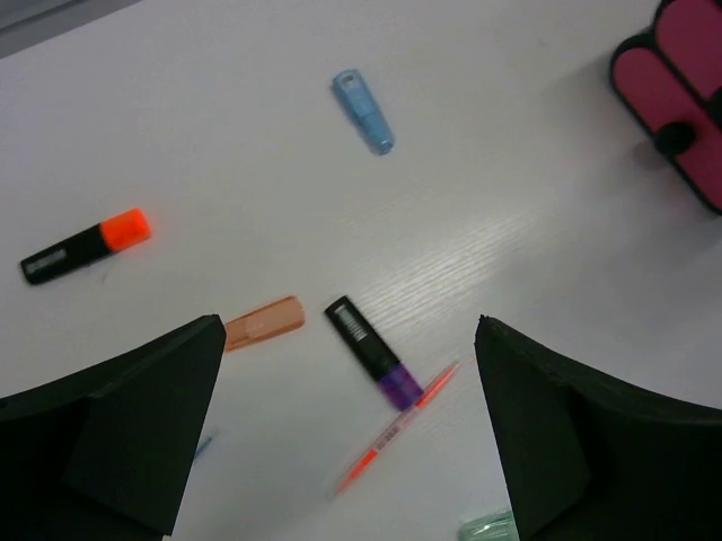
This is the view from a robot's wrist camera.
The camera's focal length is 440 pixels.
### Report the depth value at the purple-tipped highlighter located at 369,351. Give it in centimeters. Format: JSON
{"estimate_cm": 36.1}

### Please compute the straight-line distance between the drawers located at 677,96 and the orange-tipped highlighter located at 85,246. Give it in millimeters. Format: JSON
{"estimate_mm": 508}

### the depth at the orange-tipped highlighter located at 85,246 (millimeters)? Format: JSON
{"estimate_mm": 356}

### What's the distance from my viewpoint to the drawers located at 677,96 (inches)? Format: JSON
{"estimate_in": 14.6}

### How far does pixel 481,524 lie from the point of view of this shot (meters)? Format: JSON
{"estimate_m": 0.354}

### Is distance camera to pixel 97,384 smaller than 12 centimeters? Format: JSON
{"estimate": true}

